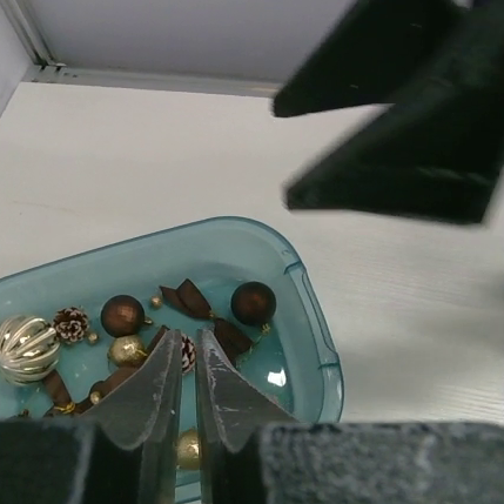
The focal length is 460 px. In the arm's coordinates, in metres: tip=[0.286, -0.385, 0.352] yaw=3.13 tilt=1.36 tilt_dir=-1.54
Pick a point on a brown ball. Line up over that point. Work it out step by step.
Brown ball: pixel (123, 315)
Spot straight below the gripper: (254, 459)
Offset right in the image ~ -0.126 m
Offset up in the image ~ 0.141 m
Image right, in the arm's axes = (cos(yaw), sin(yaw)) = (cos(3.13), sin(3.13)) = (-1.000, 0.012)
Image up, in the arm's axes = (-sin(yaw), cos(yaw)) = (-0.012, -1.000)
Move = offset right * image right + offset up * image up = -0.126 * (-1.000, 0.012) + 0.141 * (-0.012, -1.000) = (0.124, -0.143) m
New position = tip + move = (0.286, -0.385) + (0.124, -0.143) = (0.410, -0.528) m
Distance to move = sqrt(0.124**2 + (-0.143)**2) = 0.189 m
Lined up before moving (within 0.02 m)? 0.189 >= 0.02, so no
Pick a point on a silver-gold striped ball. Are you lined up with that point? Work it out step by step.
Silver-gold striped ball: pixel (24, 347)
Spot straight below the gripper: (254, 459)
Offset right in the image ~ -0.220 m
Offset up in the image ~ 0.102 m
Image right, in the arm's axes = (cos(yaw), sin(yaw)) = (cos(3.13), sin(3.13)) = (-1.000, 0.012)
Image up, in the arm's axes = (-sin(yaw), cos(yaw)) = (-0.012, -1.000)
Move = offset right * image right + offset up * image up = -0.220 * (-1.000, 0.012) + 0.102 * (-0.012, -1.000) = (0.219, -0.105) m
New position = tip + move = (0.286, -0.385) + (0.219, -0.105) = (0.505, -0.490) m
Distance to move = sqrt(0.219**2 + (-0.105)**2) = 0.243 m
Lined up (within 0.02 m)? 0.243 >= 0.02, so no
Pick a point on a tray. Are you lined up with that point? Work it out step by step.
Tray: pixel (121, 248)
Spot straight below the gripper: (254, 459)
Offset right in the image ~ -0.119 m
Offset up in the image ~ 0.199 m
Image right, in the arm's axes = (cos(yaw), sin(yaw)) = (cos(3.13), sin(3.13)) = (-1.000, 0.012)
Image up, in the arm's axes = (-sin(yaw), cos(yaw)) = (-0.012, -1.000)
Move = offset right * image right + offset up * image up = -0.119 * (-1.000, 0.012) + 0.199 * (-0.012, -1.000) = (0.117, -0.200) m
New position = tip + move = (0.286, -0.385) + (0.117, -0.200) = (0.403, -0.585) m
Distance to move = sqrt(0.117**2 + (-0.200)**2) = 0.232 m
Lined up (within 0.02 m)? 0.232 >= 0.02, so no
